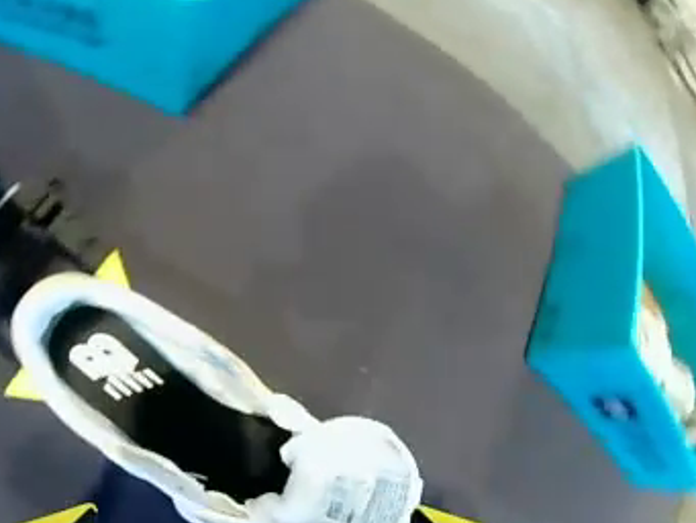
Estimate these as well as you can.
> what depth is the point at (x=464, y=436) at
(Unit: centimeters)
37.4 centimetres
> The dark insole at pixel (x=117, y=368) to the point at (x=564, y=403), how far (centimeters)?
47.0 centimetres
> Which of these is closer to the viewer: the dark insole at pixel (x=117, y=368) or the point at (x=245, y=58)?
the dark insole at pixel (x=117, y=368)
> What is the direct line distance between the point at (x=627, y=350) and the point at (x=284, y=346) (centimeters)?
30.4 centimetres
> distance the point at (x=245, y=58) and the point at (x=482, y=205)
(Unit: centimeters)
29.1 centimetres
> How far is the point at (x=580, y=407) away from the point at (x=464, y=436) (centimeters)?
17.9 centimetres
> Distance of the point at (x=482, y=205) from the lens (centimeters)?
46.6 centimetres
